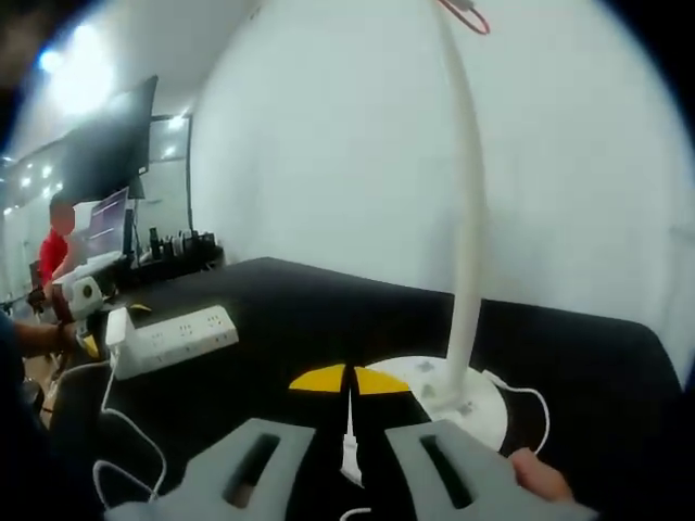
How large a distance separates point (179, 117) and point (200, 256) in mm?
1966

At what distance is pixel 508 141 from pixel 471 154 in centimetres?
28.0

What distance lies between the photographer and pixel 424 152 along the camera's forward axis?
380 millimetres

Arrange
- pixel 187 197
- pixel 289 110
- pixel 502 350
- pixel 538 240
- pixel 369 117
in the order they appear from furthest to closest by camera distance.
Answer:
pixel 187 197 → pixel 289 110 → pixel 369 117 → pixel 538 240 → pixel 502 350

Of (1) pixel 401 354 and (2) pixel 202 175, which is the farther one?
(2) pixel 202 175

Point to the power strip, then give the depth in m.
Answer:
(174, 330), 0.234 m

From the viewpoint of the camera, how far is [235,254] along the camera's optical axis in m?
1.176

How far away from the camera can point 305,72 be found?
0.531m

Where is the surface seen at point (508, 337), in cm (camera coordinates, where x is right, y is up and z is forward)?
(20.5, -9.7, 23.6)

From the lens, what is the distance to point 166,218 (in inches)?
75.51

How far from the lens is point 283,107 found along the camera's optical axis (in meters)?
0.633

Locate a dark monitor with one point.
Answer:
(121, 164)

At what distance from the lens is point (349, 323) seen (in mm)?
327

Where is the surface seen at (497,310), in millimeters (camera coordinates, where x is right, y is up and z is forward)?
(236, -78, 309)

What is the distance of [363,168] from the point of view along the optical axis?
483mm

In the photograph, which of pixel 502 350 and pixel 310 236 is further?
pixel 310 236

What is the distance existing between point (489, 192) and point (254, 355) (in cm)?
42.1

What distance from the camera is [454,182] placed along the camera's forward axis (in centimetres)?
35.7

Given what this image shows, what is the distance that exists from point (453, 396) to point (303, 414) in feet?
0.445
